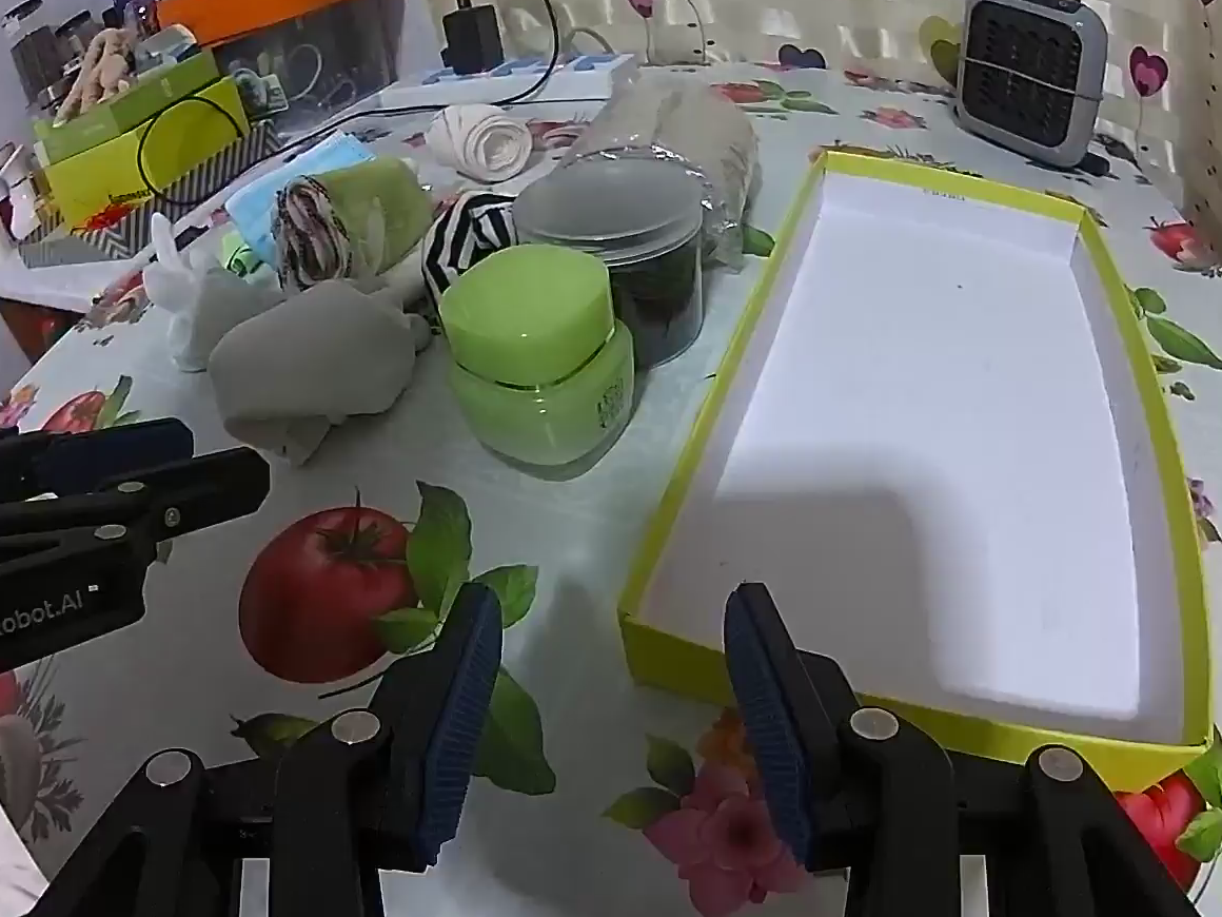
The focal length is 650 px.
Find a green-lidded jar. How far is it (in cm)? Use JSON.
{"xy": [544, 362], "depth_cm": 17.8}
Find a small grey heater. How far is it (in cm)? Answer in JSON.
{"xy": [1035, 52], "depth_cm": 32.4}
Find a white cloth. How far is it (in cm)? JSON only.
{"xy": [473, 137], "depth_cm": 36.4}
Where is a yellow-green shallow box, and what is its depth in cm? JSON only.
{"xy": [929, 442], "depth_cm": 20.2}
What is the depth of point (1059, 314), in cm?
24.3
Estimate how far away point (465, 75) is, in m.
0.56
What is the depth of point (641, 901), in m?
0.12
